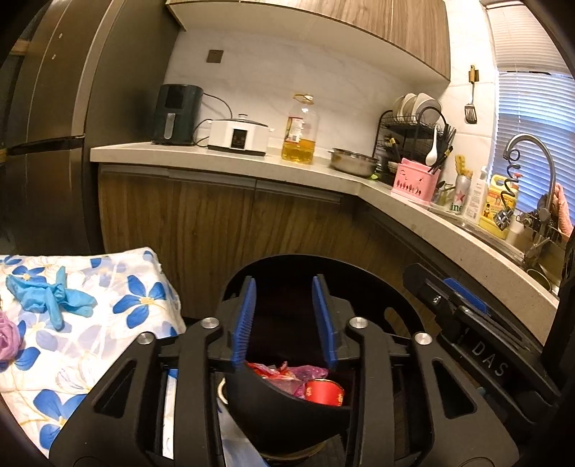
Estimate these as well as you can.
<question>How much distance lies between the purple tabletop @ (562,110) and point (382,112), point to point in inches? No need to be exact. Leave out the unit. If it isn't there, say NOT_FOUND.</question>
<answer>NOT_FOUND</answer>
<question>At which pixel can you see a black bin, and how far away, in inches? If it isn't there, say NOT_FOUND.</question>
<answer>(288,406), 4 in</answer>
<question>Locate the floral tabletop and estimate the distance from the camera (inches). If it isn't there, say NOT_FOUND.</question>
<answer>(119,309), 9 in</answer>
